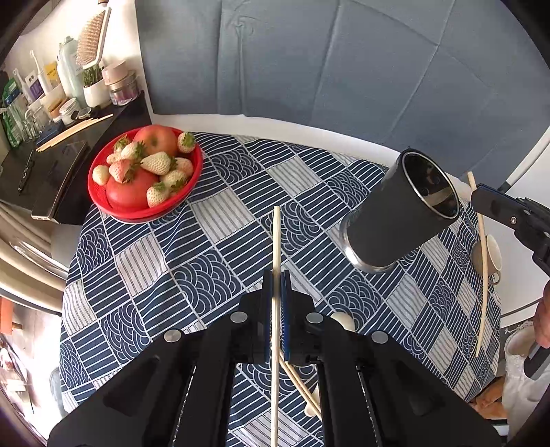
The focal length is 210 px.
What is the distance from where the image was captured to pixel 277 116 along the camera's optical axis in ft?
1.412

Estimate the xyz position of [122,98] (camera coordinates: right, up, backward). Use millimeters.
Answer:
(-332, 275, -312)

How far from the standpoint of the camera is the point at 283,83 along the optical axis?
35.4cm

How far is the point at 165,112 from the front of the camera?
41.7 centimetres

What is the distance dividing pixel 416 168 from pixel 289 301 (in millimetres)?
261

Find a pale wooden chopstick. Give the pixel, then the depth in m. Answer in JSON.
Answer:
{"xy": [276, 237], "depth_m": 0.135}

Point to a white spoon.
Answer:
(343, 320)

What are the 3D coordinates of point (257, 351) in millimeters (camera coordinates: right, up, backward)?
(-6, -47, -68)

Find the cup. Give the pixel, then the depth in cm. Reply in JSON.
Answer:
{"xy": [398, 220], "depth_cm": 21.1}

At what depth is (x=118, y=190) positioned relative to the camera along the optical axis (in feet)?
0.686

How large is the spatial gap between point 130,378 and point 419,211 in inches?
9.82

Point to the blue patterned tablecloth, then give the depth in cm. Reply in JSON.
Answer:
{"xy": [213, 254], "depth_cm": 28.1}

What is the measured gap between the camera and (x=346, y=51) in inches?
10.66

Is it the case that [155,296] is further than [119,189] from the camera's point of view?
Yes

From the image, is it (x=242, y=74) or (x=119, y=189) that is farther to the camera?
(x=242, y=74)

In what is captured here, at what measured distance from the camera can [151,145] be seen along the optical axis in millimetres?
246

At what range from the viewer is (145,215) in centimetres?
22.0

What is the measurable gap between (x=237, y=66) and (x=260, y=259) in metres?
0.359

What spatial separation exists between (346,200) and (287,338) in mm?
327

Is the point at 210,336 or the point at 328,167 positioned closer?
the point at 210,336

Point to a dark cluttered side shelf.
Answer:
(52,165)

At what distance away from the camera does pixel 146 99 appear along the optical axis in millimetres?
380
